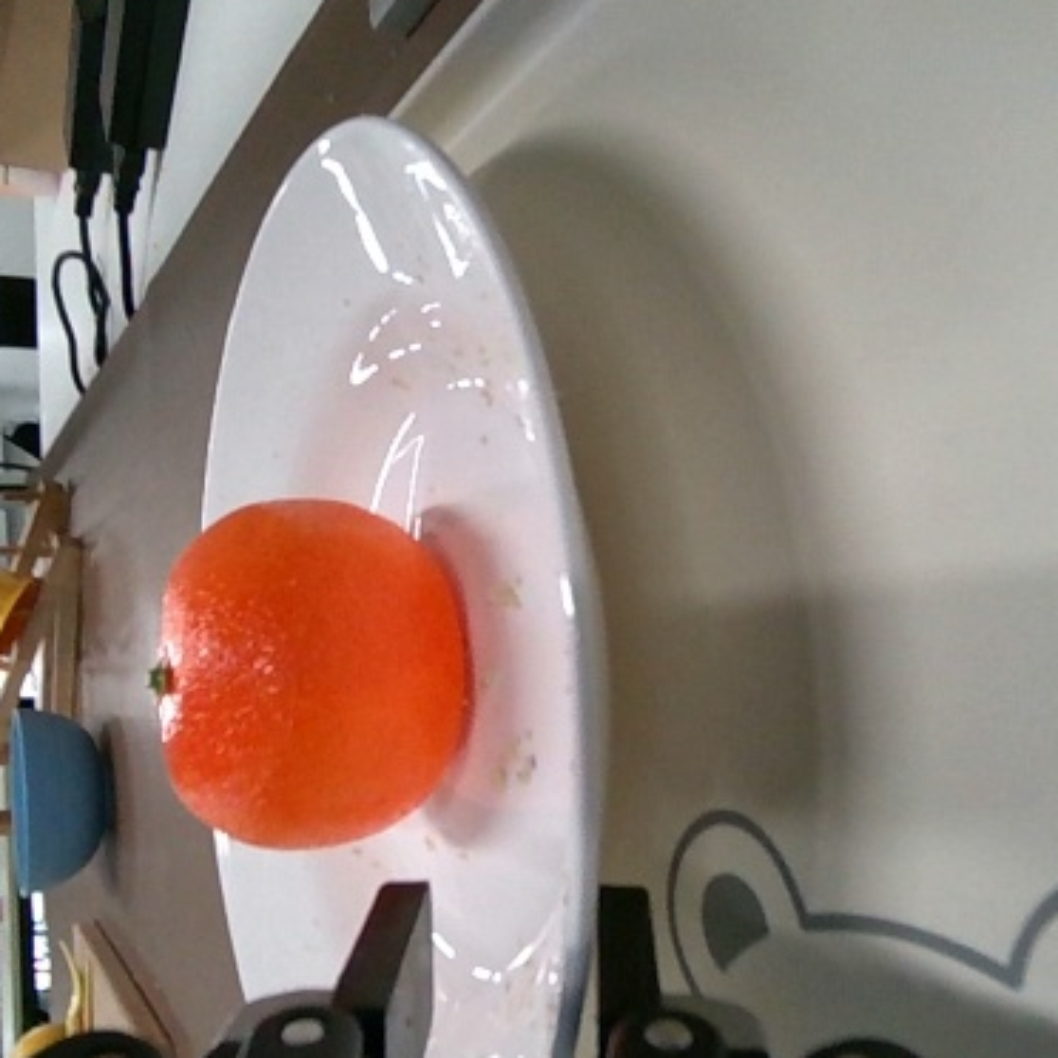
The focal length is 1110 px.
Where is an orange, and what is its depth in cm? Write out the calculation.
Pixel: (311, 678)
Edges: (312, 501), (312, 846)
Apparent size = 846 - 501 = 345 px
True size ≈ 7.0 cm
Distance = focal length × true size / apparent size = 1110 × 7.0 / 345 = 22.5 cm
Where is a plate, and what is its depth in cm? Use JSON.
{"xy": [382, 365], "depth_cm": 25.4}
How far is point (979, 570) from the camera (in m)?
0.129
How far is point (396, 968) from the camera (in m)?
0.135
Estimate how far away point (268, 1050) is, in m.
0.114
